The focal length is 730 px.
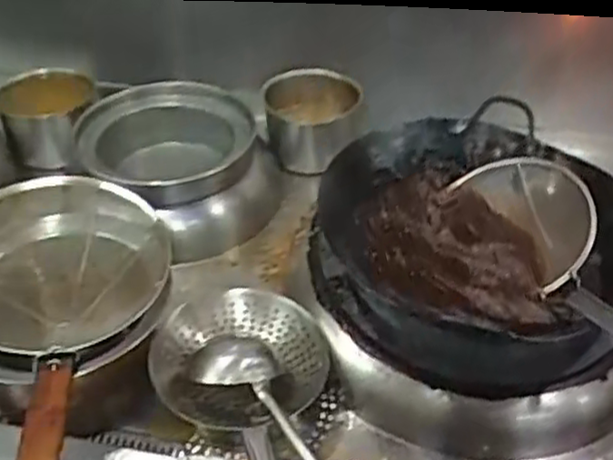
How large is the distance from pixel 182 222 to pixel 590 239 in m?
0.610

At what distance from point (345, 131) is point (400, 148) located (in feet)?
0.762

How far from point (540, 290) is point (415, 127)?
30.4cm

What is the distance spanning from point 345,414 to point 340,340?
100mm

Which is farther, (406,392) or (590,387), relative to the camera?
(406,392)

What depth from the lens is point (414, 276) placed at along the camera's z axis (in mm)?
945

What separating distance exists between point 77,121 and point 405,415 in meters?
0.683

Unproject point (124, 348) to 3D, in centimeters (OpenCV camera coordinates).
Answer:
(-21.3, 13.9, 84.8)

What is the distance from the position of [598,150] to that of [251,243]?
2.221ft

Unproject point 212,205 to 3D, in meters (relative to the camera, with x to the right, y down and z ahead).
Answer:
(-0.153, -0.039, 1.190)

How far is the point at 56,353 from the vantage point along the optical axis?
829 mm

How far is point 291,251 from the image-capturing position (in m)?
1.183

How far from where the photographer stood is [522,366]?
91.9 centimetres

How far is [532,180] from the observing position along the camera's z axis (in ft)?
3.411

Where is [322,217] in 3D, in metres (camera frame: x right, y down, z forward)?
(0.022, -0.017, 0.988)

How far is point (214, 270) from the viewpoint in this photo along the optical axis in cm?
118.3

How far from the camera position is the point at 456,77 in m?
1.337

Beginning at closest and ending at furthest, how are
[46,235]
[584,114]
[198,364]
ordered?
1. [198,364]
2. [46,235]
3. [584,114]

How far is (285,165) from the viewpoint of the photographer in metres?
1.323

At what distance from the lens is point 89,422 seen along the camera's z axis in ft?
3.081

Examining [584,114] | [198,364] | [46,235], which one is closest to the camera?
[198,364]

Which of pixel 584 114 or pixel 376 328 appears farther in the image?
pixel 584 114
